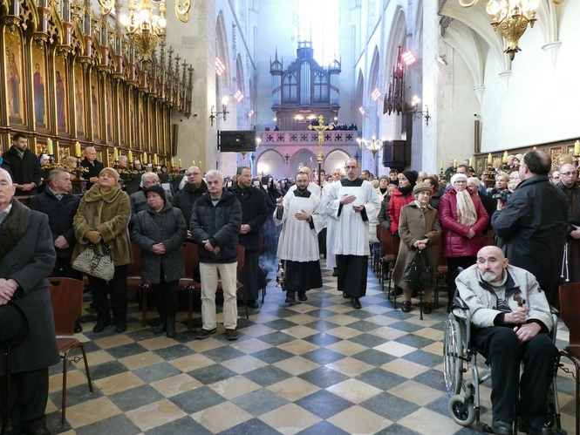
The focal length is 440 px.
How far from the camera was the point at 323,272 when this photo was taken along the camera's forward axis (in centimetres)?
813

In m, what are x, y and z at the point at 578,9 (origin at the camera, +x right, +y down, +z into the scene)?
(5.14, -3.71, 7.93)

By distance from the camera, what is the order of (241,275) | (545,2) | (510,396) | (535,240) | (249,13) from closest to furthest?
1. (510,396)
2. (535,240)
3. (241,275)
4. (545,2)
5. (249,13)

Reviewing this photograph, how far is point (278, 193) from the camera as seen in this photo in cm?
1134

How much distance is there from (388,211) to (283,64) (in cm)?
3163

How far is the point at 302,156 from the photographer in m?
31.9

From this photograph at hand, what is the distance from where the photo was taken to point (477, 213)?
17.6 feet

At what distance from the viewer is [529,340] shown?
2.79 meters

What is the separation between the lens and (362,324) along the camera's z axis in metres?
5.07

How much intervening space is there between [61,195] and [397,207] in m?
4.12

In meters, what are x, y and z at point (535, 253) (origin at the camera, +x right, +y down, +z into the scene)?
(2.00, 0.29, 3.63)

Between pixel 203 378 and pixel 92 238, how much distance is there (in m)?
1.87

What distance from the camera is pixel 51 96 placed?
27.9ft

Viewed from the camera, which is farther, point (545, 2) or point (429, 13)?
point (429, 13)

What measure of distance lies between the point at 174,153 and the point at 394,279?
36.3 feet

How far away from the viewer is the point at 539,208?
357 centimetres

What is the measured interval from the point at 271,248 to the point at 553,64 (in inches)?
259

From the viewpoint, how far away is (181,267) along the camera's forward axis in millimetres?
4712

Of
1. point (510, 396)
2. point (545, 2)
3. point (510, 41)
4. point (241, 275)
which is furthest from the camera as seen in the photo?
point (545, 2)

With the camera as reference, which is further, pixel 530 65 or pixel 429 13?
pixel 429 13

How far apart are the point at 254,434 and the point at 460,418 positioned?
1.37 meters

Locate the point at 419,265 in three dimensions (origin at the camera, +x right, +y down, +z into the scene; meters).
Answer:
(1.53, 0.57, 5.22)

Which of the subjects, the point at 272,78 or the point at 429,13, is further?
the point at 272,78
